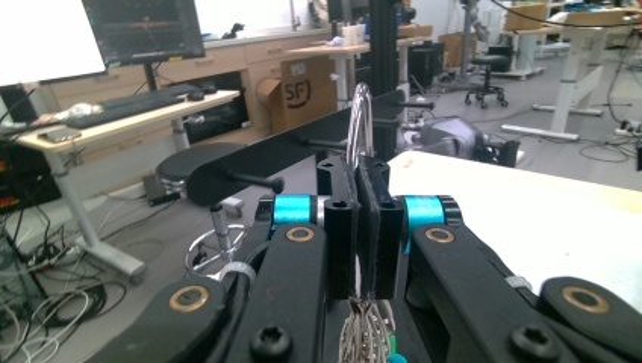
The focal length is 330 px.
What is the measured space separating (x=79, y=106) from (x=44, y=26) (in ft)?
0.977

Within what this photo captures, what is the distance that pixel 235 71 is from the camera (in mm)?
2548

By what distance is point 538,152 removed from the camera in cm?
210.7

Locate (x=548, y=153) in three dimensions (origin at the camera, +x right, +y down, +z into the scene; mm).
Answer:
(1450, -178, 2078)

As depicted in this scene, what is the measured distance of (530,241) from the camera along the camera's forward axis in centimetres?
39.3

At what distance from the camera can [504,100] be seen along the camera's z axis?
3.148 metres

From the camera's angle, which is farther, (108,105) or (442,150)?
(442,150)

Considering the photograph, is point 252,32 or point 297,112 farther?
point 252,32

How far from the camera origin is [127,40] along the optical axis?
145.8 cm

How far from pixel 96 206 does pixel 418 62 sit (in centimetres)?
346.6

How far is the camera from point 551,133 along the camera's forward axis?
89.82 inches

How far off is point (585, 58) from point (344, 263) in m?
2.787

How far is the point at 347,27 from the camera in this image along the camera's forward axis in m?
2.173

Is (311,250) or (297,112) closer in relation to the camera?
(311,250)

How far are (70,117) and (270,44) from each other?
1.820 meters

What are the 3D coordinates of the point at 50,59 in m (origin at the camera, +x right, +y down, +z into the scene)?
(-1.012, -0.456, 1.220)

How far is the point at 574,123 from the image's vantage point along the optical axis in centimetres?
249.8
